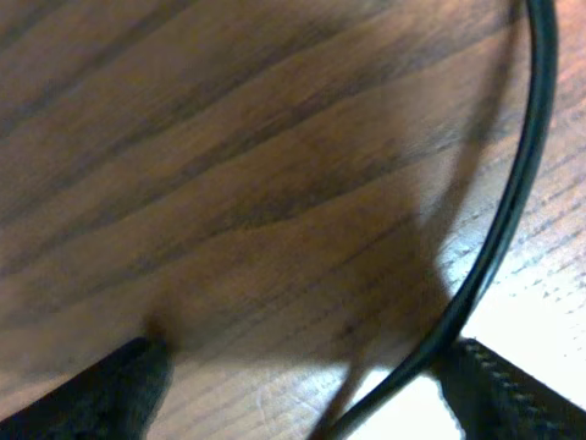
At what distance from the camera does point (293, 158) appear (cm)? Round it. Answer: approximately 8 cm
How far does point (420, 53) lie from the point of view of this shot (cm)? Round it. Answer: approximately 8 cm
What is the distance between the camera and point (119, 282) (cm)? Round it. Answer: approximately 9 cm
I want to know how far point (136, 94) is from the camera. (Unit: cm) Round it. Answer: approximately 8 cm
How far away from the viewer does point (488, 383) sit (cm)? Round it. Answer: approximately 8 cm
Between point (293, 158) and point (488, 383), how far is it (cm)? Round it. Answer: approximately 6 cm
Need depth of point (338, 265) from the camera. (Unit: cm) Round it. Answer: approximately 9 cm
If I'm looking through this camera, how far away is point (403, 254) (cm)? Round it. Answer: approximately 9 cm
